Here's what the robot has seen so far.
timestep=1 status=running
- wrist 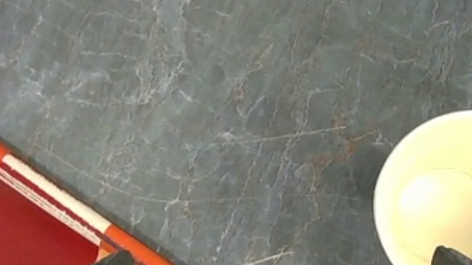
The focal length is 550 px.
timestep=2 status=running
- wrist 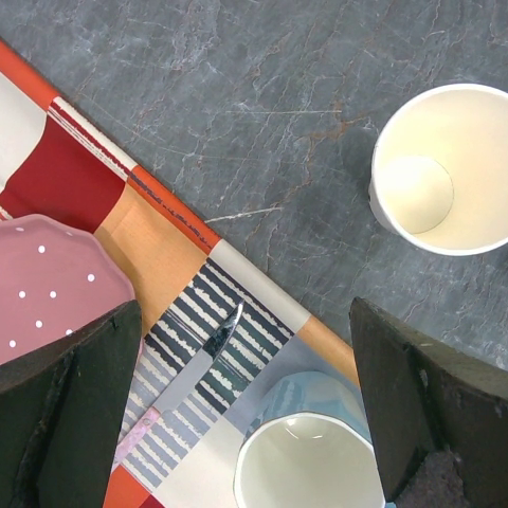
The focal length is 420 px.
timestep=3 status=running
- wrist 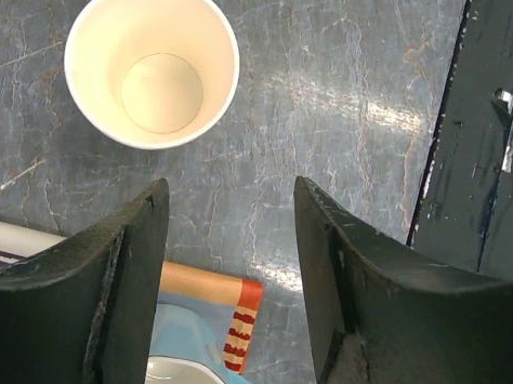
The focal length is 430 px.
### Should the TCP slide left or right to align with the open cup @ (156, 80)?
left

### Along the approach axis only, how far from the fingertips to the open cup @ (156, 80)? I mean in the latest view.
15.5 cm

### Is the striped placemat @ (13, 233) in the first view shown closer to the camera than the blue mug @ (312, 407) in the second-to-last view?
no

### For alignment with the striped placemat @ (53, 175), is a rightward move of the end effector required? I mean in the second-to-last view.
no

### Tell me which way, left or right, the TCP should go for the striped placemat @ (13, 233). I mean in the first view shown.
left

